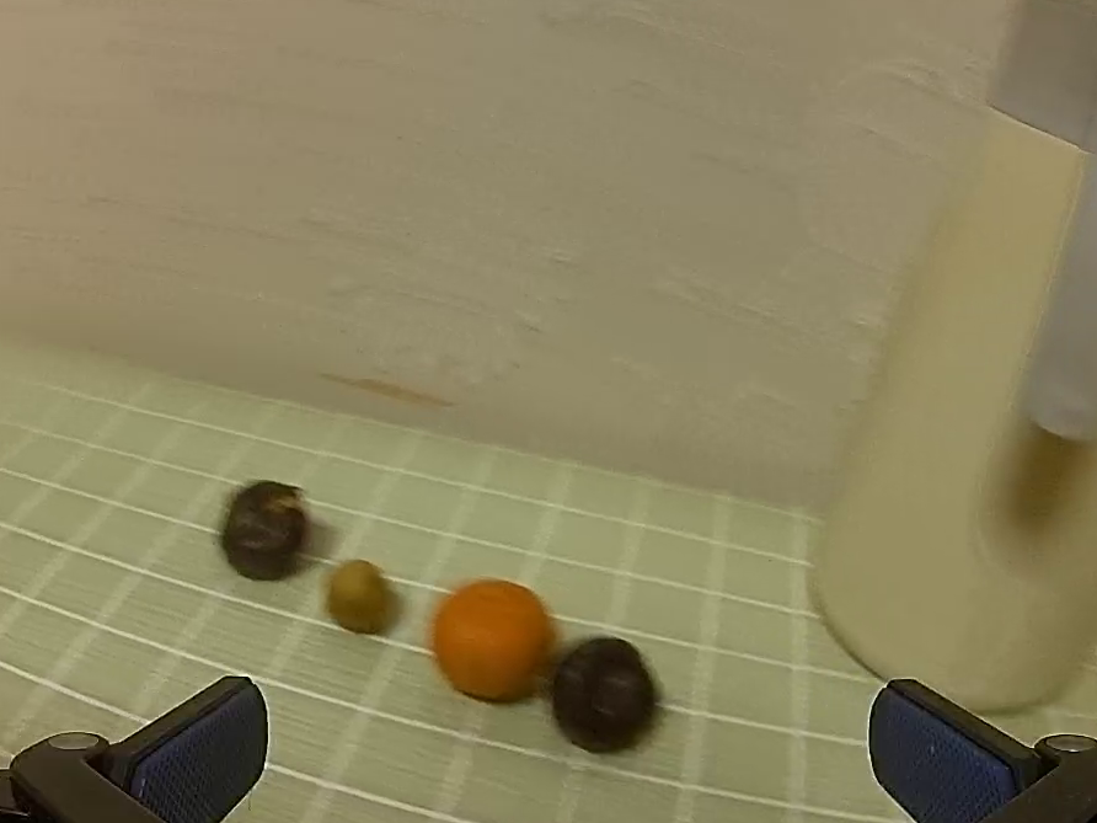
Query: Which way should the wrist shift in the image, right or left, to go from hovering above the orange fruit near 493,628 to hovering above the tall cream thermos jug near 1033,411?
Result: Right.
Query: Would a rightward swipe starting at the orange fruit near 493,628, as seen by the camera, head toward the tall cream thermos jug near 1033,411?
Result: Yes.
